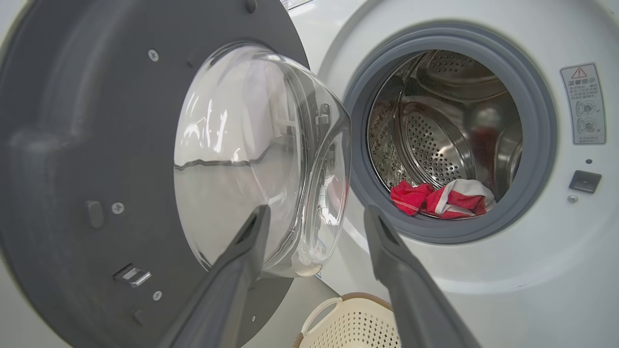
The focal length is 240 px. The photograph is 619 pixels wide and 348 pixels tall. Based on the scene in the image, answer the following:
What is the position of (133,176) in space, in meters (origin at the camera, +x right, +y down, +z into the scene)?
(-0.105, 0.002, 0.139)

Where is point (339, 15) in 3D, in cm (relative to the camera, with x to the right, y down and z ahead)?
(5.2, -26.1, 38.4)

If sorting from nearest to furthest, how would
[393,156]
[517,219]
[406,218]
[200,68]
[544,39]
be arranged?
1. [200,68]
2. [544,39]
3. [517,219]
4. [406,218]
5. [393,156]

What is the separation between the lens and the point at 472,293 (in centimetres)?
34.2

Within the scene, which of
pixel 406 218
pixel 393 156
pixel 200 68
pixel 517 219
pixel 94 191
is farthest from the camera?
pixel 393 156

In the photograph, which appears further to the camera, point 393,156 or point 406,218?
point 393,156

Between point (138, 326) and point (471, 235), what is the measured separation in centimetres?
39.9

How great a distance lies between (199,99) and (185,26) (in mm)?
48

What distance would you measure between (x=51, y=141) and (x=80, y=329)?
0.102 meters

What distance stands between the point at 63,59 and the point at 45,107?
2.6 centimetres

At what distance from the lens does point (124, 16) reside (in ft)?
0.418

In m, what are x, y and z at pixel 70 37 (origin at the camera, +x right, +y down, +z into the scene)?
(-0.122, -0.070, 0.113)

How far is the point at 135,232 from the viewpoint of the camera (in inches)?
5.56

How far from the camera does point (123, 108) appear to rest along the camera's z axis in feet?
0.435

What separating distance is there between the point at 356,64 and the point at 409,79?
30.3 centimetres

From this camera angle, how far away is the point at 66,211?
114mm

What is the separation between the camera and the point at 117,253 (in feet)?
0.437

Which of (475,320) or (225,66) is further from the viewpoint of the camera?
(475,320)

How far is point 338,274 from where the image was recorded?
23.61 inches

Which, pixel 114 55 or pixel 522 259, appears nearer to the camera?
pixel 114 55

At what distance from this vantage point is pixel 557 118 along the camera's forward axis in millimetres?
236

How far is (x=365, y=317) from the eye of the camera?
0.495 m
